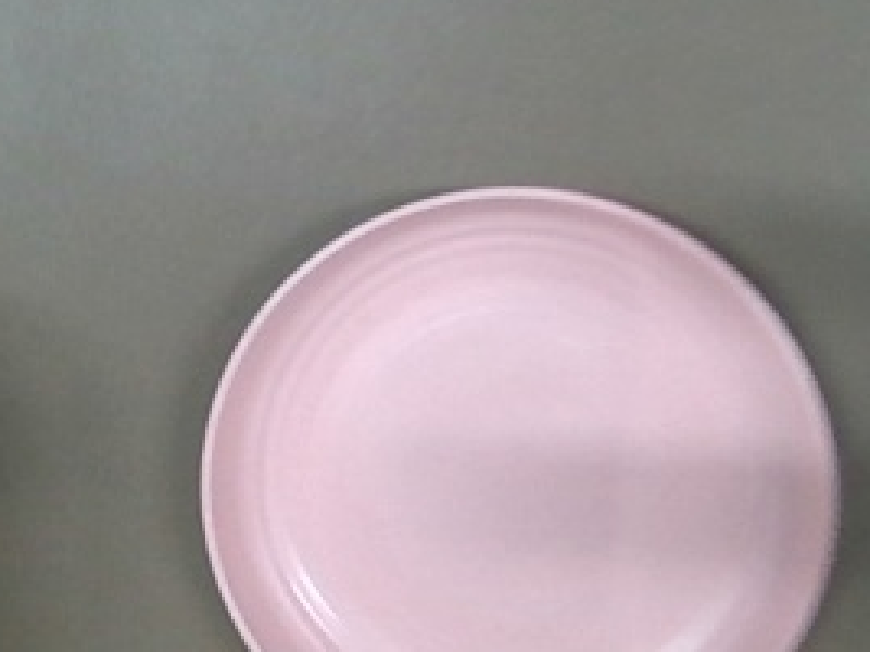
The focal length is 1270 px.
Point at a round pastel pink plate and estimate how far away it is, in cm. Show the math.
Pixel: (519, 444)
Edge pixels: (203, 492), (835, 492)
Size in pixels = 835 - 203 = 632 px
Actual size ≈ 20.4 cm
Distance = focal length × actual size / size in pixels = 1270 × 20.4 / 632 = 41.0 cm
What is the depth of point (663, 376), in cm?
40.7
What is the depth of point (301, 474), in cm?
41.9
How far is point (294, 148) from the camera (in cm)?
41.2
